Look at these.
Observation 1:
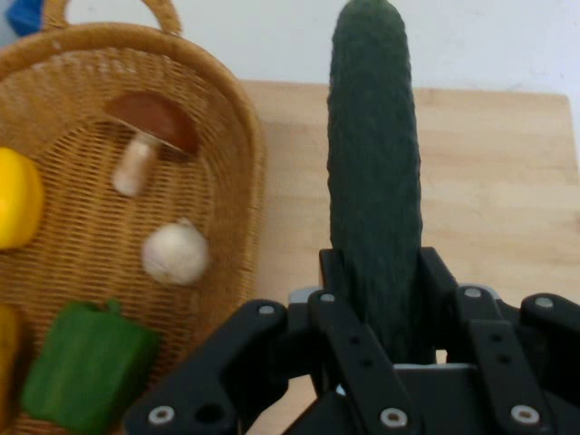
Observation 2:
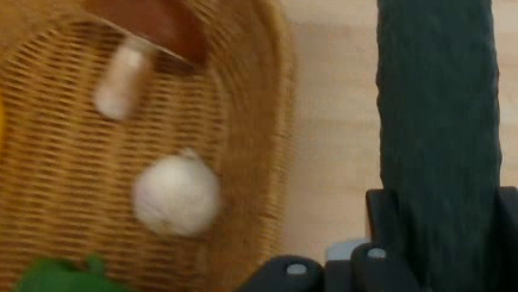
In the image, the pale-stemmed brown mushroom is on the left.
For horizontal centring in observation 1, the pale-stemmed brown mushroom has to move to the right.
